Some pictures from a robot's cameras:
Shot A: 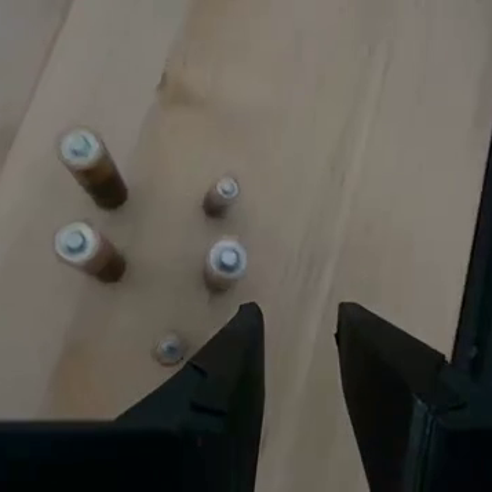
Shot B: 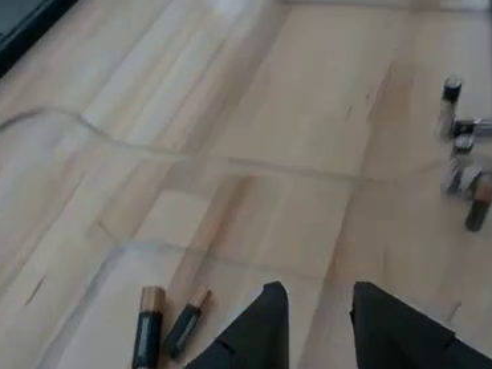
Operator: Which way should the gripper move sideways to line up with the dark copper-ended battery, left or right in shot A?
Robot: left
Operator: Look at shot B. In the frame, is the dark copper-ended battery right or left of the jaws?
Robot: left
